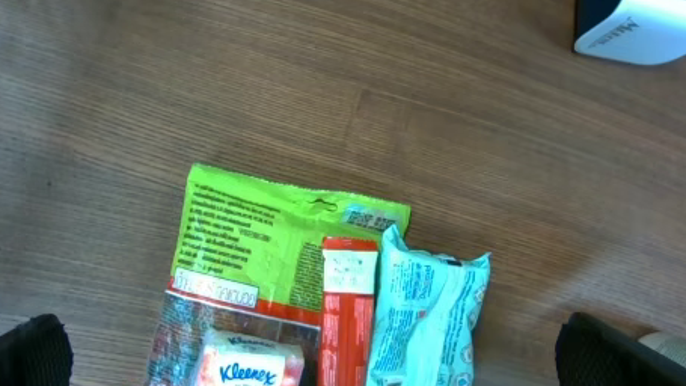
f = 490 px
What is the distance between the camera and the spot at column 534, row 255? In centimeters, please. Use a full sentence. The distance between the lens and the spot at column 534, row 255 is 36.0 cm.
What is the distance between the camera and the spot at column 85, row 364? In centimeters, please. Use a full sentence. The distance between the lens and the spot at column 85, row 364 is 27.6 cm.
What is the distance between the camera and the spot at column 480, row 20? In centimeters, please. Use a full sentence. The distance between the lens and the spot at column 480, row 20 is 35.6 cm.
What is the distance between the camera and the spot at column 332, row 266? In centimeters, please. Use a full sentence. The distance between the lens and the spot at column 332, row 266 is 28.9 cm.
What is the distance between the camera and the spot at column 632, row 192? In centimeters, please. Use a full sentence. The distance between the lens and the spot at column 632, row 192 is 38.6 cm.
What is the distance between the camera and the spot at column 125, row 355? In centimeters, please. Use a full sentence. The distance between the lens and the spot at column 125, row 355 is 28.2 cm.
